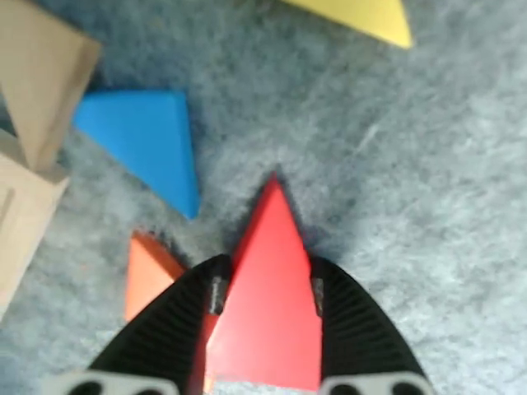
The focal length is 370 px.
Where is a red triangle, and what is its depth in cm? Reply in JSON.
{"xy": [266, 337], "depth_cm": 12.4}
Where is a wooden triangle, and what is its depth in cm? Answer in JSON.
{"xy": [48, 61], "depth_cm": 8.3}
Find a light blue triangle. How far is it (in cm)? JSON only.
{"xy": [142, 127], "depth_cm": 9.6}
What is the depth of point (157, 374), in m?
0.078
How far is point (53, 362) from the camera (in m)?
0.160
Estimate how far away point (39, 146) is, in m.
0.089
